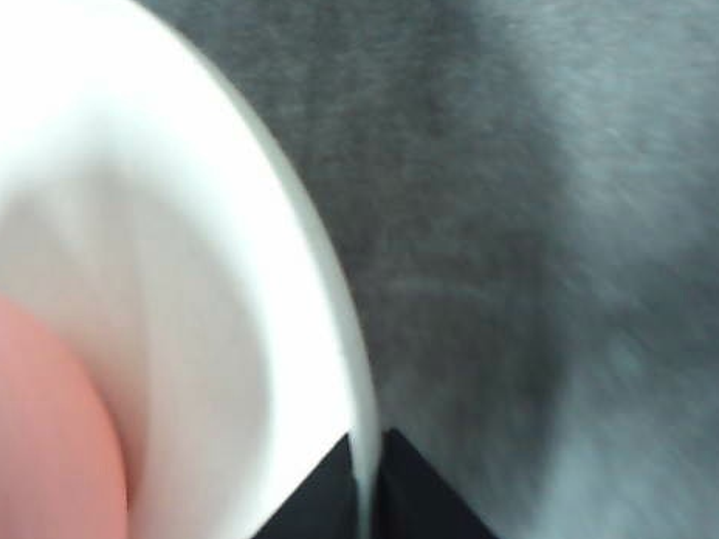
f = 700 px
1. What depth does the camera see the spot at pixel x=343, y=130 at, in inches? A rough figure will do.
Around 7 in
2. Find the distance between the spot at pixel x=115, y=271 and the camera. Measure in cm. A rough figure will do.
Around 15 cm
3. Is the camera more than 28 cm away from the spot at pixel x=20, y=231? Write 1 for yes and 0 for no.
0
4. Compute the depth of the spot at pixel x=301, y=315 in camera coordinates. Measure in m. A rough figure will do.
Around 0.13 m
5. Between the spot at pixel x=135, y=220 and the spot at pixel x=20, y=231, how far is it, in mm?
Around 36 mm
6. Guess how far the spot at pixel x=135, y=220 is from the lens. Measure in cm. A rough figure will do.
Around 15 cm
